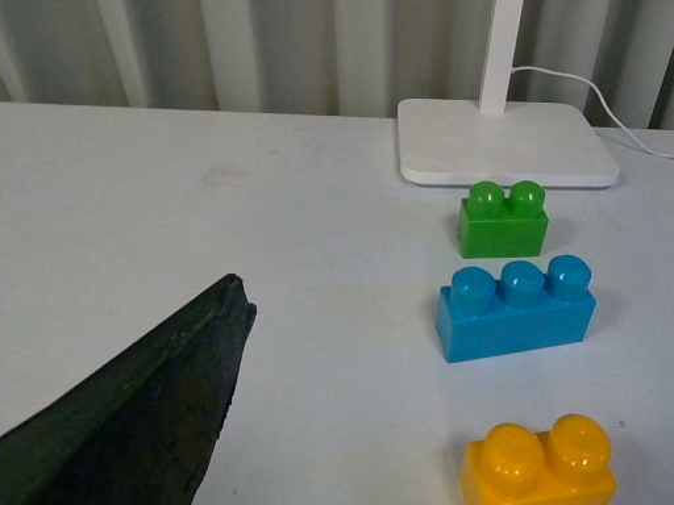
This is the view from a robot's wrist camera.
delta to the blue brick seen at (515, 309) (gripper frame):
Right by 0.053 m, down by 0.150 m and forward by 0.161 m.
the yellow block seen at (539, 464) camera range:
0.219 m.
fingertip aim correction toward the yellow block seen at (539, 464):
Right by 0.044 m and down by 0.140 m.
